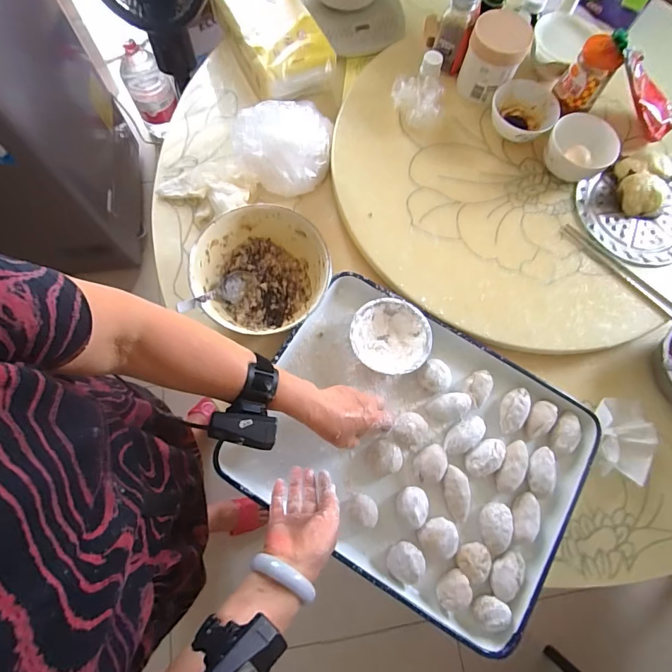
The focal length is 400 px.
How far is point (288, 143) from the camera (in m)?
0.635
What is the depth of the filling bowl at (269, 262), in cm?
62.0
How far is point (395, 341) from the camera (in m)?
0.602
